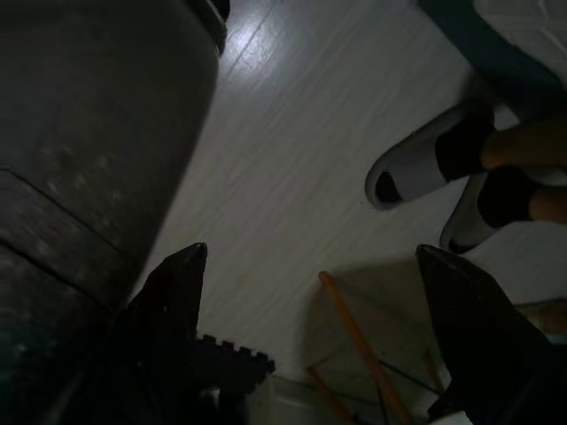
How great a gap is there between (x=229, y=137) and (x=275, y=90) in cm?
10.8

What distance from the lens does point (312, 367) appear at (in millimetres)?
861

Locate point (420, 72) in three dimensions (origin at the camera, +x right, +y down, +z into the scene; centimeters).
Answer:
(22.0, -22.1, 57.6)

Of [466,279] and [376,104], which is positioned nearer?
[466,279]

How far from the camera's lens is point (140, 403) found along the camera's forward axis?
0.065 metres

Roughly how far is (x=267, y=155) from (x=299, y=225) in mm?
154

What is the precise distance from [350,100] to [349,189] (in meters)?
0.162

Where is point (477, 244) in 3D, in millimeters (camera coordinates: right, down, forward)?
(395, 73, 729)

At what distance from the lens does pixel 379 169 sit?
641mm

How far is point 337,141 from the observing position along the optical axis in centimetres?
61.6

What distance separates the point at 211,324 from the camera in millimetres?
776

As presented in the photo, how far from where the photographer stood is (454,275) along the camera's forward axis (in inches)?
3.54

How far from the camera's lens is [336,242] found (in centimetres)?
71.5

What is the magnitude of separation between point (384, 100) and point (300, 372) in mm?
649

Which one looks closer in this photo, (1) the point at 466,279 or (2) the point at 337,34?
(1) the point at 466,279

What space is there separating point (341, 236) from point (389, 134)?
8.56 inches

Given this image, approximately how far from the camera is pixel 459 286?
8.8cm

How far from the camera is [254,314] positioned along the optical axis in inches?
30.54

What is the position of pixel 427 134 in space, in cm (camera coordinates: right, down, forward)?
(24.5, -12.8, 61.0)
